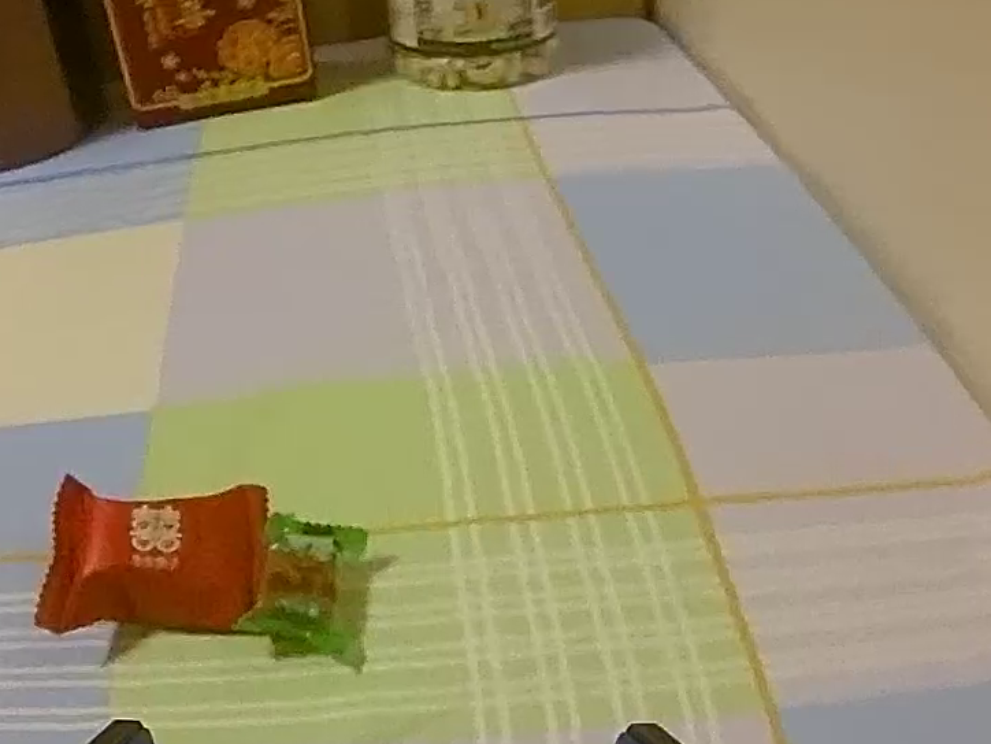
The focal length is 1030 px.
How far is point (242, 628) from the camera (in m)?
0.27
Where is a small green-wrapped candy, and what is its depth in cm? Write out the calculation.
Position in the image: (304, 614)
Edges: (296, 654), (319, 523)
Apparent size = √((319 − 296)² + (654 − 523)²) = 133 px
Physical size ≈ 3.7 cm
Distance = focal length × physical size / apparent size = 1030 × 3.7 / 133 = 28.7 cm
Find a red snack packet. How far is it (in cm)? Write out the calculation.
Position in the image: (167, 565)
Edges: (52, 553), (263, 563)
Apparent size = √((263 − 52)² + (563 − 553)²) = 211 px
Physical size ≈ 6.0 cm
Distance = focal length × physical size / apparent size = 1030 × 6.0 / 211 = 29.3 cm
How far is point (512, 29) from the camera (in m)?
0.52
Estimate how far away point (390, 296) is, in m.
0.40
